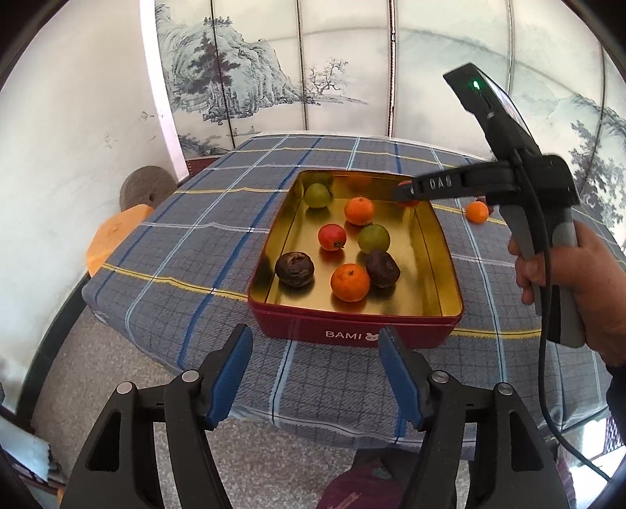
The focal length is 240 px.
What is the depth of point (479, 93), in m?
0.10
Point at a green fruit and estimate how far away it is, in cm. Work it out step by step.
Position in the image: (372, 237)
Edge pixels: (357, 240), (389, 236)
Span in pixels = √((389 − 357)² + (240 − 236)²) = 32 px
True span ≈ 3.6 cm
Distance from the camera = focal length × true span ÷ span in pixels = 240 × 3.6 ÷ 32 = 27.0 cm
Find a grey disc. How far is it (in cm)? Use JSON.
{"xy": [148, 184], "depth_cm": 126.4}
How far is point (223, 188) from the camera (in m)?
0.42
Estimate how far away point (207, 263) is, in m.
0.28
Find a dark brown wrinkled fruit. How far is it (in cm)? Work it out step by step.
Position in the image: (294, 269)
Edge pixels: (274, 269), (313, 269)
Span in pixels = 313 − 274 = 39 px
True span ≈ 3.9 cm
Distance from the camera = focal length × true span ÷ span in pixels = 240 × 3.9 ÷ 39 = 24.0 cm
